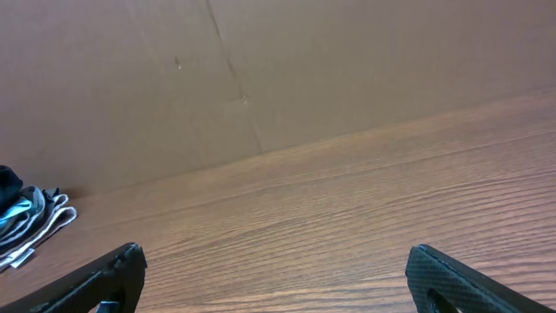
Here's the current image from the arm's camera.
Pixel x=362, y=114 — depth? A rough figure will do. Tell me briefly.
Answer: The depth of pixel x=362, y=114 is 594 mm.
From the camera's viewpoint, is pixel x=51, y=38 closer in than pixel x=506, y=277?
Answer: no
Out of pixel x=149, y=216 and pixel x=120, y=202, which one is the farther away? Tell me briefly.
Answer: Of the pair pixel x=149, y=216 and pixel x=120, y=202, the one farther out is pixel x=120, y=202.
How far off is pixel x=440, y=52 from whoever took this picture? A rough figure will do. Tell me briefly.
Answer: Pixel x=440, y=52 appears at a camera distance of 529 mm.
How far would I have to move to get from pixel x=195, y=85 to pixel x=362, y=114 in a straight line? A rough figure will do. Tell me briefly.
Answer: The 3D distance between pixel x=195, y=85 and pixel x=362, y=114 comes to 352 mm.
